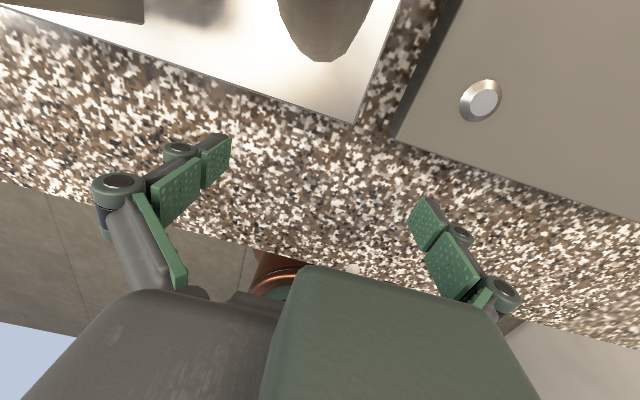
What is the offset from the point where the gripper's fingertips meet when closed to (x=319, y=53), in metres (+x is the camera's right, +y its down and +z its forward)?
(-0.004, -0.008, -0.138)

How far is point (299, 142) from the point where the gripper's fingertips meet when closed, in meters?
0.07

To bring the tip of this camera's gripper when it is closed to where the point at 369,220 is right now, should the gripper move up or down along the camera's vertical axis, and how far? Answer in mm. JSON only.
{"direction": "down", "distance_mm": 36}

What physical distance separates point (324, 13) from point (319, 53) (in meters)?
0.01

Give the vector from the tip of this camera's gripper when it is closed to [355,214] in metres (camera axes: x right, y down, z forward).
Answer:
(0.035, 0.029, 0.090)

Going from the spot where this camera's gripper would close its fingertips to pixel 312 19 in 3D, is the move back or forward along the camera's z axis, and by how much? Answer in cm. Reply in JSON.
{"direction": "back", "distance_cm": 14.7}

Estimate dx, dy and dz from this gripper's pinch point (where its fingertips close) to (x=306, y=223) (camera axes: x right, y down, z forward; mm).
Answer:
(-20, 40, 100)

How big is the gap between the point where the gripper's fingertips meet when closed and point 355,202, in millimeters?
90

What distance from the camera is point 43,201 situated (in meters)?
1.19

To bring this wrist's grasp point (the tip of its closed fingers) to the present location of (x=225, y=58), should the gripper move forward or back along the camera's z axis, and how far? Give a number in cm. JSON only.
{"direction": "back", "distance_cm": 2.5}

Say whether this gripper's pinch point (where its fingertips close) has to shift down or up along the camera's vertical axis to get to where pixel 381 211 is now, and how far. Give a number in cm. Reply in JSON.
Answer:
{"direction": "down", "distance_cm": 2.5}

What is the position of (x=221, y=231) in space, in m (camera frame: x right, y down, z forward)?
(-0.118, 0.038, 0.285)

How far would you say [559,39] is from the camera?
5.23 inches

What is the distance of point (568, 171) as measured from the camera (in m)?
0.17

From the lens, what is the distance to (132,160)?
243mm

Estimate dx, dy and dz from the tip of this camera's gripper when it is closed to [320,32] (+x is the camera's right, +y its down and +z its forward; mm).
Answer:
(-4, -7, -144)

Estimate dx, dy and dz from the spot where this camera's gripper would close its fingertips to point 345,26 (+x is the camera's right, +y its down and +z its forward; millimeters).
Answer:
(-1, -7, -145)

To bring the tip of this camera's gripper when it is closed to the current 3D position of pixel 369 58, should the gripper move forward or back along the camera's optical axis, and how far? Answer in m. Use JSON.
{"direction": "back", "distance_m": 0.029}
